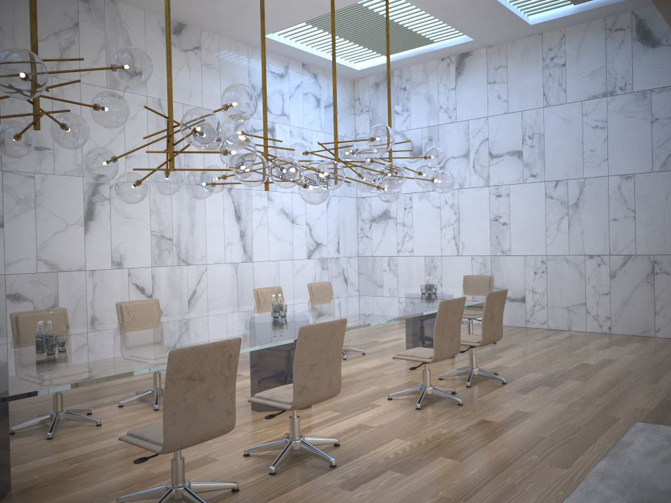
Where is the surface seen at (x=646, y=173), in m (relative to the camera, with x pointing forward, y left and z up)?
(8.84, -4.73, 1.19)

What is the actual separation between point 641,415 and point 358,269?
7784mm

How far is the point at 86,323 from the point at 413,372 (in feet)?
14.3

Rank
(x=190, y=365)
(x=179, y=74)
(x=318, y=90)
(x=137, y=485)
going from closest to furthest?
(x=190, y=365)
(x=137, y=485)
(x=179, y=74)
(x=318, y=90)

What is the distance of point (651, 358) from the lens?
7.27m

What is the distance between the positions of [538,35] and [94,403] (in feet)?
28.8

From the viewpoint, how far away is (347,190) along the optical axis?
39.8 feet

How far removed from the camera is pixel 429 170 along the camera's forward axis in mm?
6521

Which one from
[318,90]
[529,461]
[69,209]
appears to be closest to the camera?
[529,461]

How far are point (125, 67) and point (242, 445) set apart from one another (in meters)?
2.90

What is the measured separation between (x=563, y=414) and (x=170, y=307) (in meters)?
5.85

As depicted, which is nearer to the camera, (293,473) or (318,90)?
(293,473)

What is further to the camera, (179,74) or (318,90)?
(318,90)

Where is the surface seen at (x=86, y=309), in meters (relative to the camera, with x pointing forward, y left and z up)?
(7.75, 3.33, -0.77)

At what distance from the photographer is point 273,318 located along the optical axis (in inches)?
216

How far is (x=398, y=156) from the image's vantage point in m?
11.7

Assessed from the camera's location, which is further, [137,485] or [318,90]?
[318,90]

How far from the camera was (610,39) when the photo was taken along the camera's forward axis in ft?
29.9

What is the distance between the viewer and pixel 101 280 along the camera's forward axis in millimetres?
7922

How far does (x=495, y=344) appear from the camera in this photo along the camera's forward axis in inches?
334

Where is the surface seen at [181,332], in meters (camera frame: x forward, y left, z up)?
(4.73, 1.26, -0.66)

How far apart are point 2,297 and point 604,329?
8.63m

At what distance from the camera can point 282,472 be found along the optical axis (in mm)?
3896
